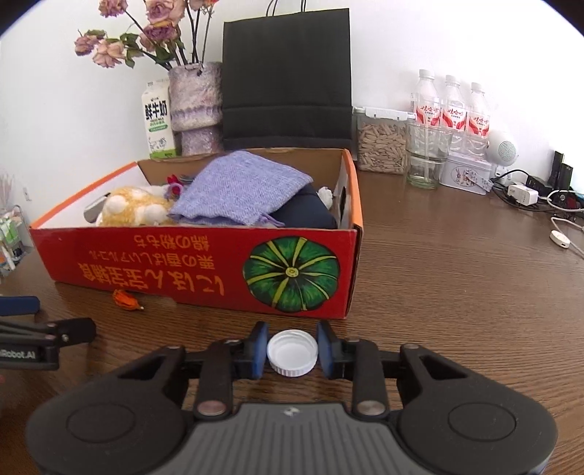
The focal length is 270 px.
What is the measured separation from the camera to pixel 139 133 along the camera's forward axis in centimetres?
65.0

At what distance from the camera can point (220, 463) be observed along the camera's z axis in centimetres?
3.9

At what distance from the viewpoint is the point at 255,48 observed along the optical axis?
1.314 feet

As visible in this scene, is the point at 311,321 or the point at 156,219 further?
the point at 156,219

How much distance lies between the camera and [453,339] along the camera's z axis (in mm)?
165

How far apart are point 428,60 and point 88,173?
3.702 feet

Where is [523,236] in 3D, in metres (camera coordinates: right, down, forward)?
(0.336, -0.039, 0.288)

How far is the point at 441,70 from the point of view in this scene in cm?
41.5

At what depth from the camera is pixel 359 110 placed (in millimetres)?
426

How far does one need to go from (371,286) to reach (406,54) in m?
0.543

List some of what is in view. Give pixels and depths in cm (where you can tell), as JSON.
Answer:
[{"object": "purple knitted pouch", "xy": [241, 186], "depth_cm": 24.0}, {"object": "glass", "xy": [428, 153]}, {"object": "red cardboard box", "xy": [183, 263], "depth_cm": 17.4}, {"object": "black paper bag", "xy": [288, 73], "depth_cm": 41.8}, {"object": "seed jar", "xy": [381, 146], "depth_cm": 46.3}, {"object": "white bottle cap", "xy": [292, 353], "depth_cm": 14.0}]

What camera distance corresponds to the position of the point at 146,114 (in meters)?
0.514

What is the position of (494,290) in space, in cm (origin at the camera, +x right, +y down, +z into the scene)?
(19.0, 2.5, 20.4)

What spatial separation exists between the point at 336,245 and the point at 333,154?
22.9 centimetres

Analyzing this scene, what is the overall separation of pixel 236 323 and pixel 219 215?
0.081 meters

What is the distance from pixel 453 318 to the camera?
182 millimetres

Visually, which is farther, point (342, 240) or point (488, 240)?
point (488, 240)

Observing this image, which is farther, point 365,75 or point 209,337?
point 365,75
